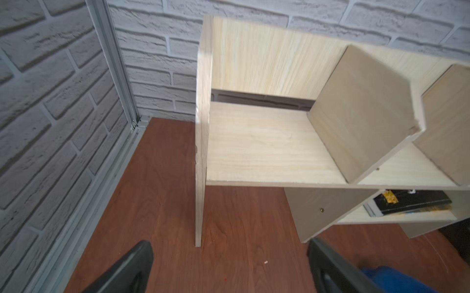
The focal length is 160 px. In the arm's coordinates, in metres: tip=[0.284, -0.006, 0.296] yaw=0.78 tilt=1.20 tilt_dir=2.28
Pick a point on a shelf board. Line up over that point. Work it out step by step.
Shelf board: pixel (266, 149)
Going straight down, the gripper lands at: (205, 284)
Gap right in the picture ≈ 0.064 m
Gap up in the picture ≈ 0.135 m
Picture right, in the arm's axes = (cos(yaw), sin(yaw)) = (cos(0.78), sin(0.78)) = (0.711, 0.703)
Picture up, in the arm's axes = (-sin(yaw), cos(yaw)) = (-0.703, 0.711)
Move = gap right × picture right + gap up × picture up = 0.064 × (0.711, 0.703) + 0.135 × (-0.703, 0.711) = (-0.049, 0.141) m
Goal = tip + move = (0.284, -0.006) + (-0.049, 0.141) = (0.235, 0.135) m
Length of the move = √((-0.049)² + 0.141²) = 0.149 m
Lined up to begin with (within 0.02 m)? 0.149 ≥ 0.02, so no
